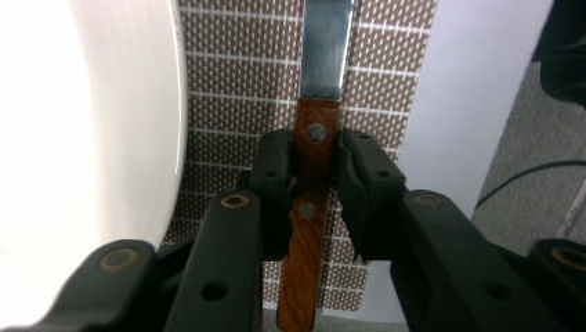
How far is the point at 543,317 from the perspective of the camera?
0.043 metres

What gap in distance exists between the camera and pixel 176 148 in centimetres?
7.5

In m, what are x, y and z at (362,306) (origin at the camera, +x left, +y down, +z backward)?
(-0.032, 0.064, -0.137)

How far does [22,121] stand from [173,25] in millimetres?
79

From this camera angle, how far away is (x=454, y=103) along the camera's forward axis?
0.098 m

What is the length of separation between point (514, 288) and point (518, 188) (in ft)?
3.272

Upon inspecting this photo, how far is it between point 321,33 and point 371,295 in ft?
0.363

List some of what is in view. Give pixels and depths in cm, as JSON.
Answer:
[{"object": "knife", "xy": [313, 208], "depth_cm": 9.9}, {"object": "woven placemat", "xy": [235, 89], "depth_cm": 10.1}]

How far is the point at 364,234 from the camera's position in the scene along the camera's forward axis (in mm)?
77

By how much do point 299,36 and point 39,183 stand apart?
0.104m

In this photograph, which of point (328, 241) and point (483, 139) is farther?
point (328, 241)

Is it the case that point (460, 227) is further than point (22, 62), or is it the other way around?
point (22, 62)

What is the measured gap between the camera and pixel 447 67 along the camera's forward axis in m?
0.094

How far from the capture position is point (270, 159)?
82 millimetres

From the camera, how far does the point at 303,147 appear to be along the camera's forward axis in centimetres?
9.3

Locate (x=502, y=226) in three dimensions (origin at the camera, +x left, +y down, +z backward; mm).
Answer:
(-624, 179, -887)

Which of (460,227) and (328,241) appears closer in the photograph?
(460,227)

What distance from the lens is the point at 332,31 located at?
9.1cm
